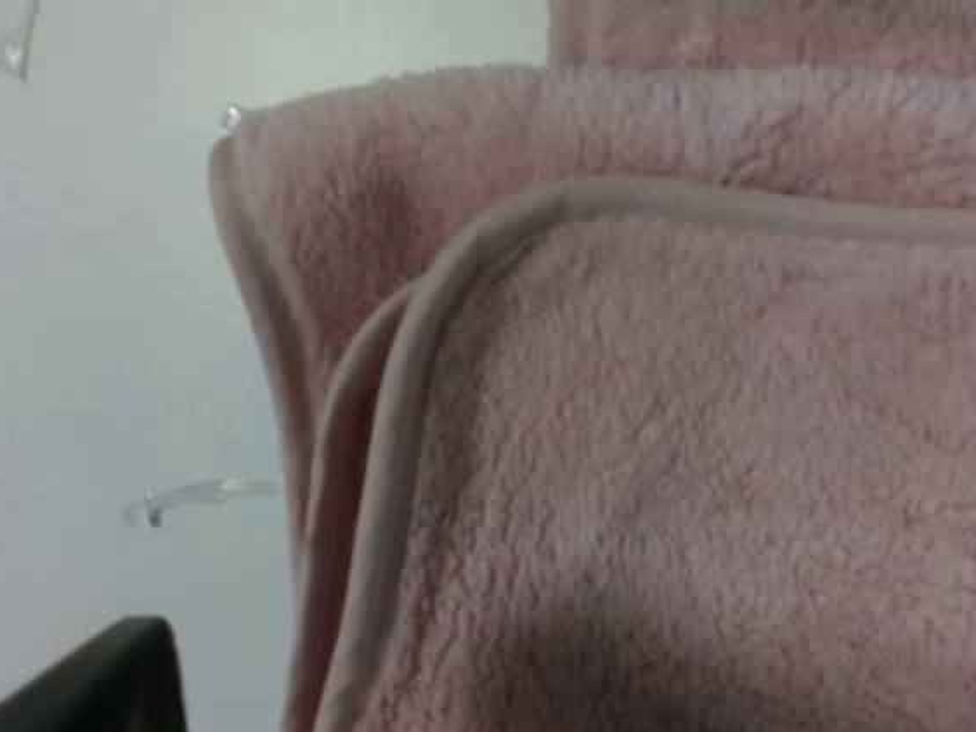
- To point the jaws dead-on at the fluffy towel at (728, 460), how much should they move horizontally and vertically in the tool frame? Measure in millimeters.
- right 25 mm; up 6 mm
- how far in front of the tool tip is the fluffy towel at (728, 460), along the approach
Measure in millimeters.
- approximately 52 mm
